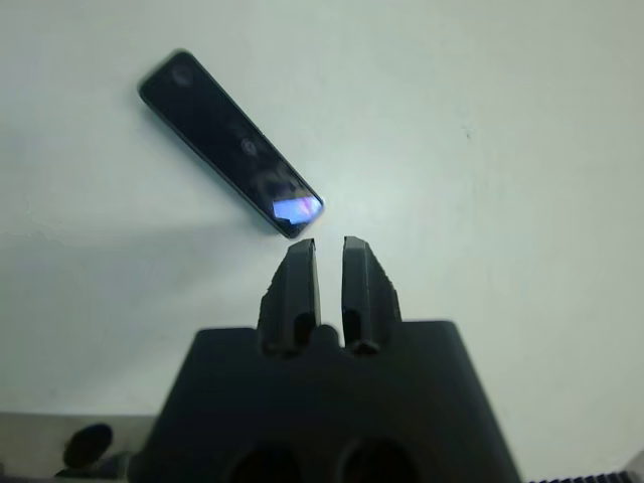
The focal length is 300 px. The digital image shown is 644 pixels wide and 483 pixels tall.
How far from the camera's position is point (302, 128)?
163 mm

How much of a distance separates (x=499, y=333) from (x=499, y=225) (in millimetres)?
97

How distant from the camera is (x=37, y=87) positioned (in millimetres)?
114

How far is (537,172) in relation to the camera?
24.7cm

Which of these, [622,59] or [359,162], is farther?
[622,59]

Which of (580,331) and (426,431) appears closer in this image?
(426,431)

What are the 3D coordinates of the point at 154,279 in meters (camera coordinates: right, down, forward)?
(-0.087, 0.010, 0.146)

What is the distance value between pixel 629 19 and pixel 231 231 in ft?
1.393

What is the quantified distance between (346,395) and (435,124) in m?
0.197

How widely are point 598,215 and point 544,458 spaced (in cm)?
28.0

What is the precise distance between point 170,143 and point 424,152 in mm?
150

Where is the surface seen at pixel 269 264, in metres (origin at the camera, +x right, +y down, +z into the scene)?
(-0.036, 0.003, 0.167)

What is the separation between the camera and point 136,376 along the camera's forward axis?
0.150 meters

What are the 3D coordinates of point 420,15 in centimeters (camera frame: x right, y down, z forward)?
(5.3, -14.6, 17.8)

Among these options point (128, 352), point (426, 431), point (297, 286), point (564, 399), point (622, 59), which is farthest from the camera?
point (564, 399)

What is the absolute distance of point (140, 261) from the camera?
0.142m

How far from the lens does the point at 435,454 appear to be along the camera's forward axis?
0.141ft

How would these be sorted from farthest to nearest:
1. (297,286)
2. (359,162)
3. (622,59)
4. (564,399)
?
(564,399) → (622,59) → (359,162) → (297,286)

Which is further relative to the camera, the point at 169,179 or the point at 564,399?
the point at 564,399

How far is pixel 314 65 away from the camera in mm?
159

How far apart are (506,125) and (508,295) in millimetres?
139

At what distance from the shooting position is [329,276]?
0.185 meters

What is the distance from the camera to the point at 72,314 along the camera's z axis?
5.28 inches
